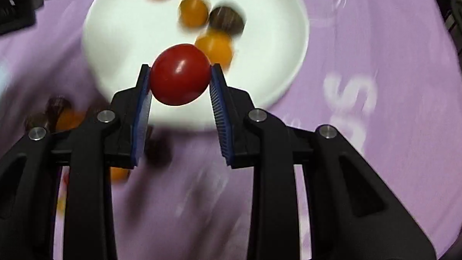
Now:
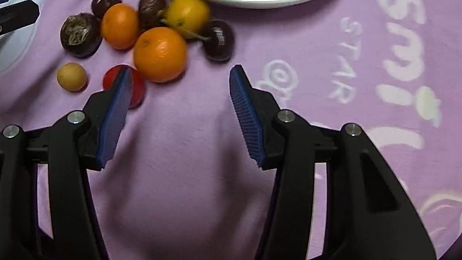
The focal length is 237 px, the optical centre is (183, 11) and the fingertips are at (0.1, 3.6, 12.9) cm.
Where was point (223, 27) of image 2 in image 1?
[164, 145]
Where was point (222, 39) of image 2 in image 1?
[164, 153]
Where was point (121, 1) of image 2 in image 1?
[72, 105]
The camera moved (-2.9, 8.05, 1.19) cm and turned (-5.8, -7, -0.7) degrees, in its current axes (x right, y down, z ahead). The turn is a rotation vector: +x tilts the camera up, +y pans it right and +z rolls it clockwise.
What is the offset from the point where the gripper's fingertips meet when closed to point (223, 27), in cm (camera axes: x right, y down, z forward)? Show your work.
In image 1: (164, 145)
Lens distortion: too large to triangulate
Estimated depth ≈ 17.2 cm
Right of the camera = (x − centre x) × depth / focal length = (223 − 183) × 17.2 / 237 = 2.9 cm
Down from the camera = (y − centre y) × depth / focal length = (27 − 11) × 17.2 / 237 = 1.2 cm
Offset = (right, down, depth) − fingertips = (2.9, 1.2, 17.2) − (0.1, 3.6, 12.9) = (2.8, -2.4, 4.3) cm
Between the fingers? no
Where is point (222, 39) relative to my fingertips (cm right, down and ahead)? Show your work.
In image 1: (164, 153)
Lens distortion: too large to triangulate
Estimated depth ≈ 16.8 cm
Right of the camera = (x − centre x) × depth / focal length = (222 − 183) × 16.8 / 237 = 2.8 cm
Down from the camera = (y − centre y) × depth / focal length = (39 − 11) × 16.8 / 237 = 2.0 cm
Offset = (right, down, depth) − fingertips = (2.8, 2.0, 16.8) − (0.1, 3.6, 12.9) = (2.7, -1.6, 3.9) cm
Between the fingers? no
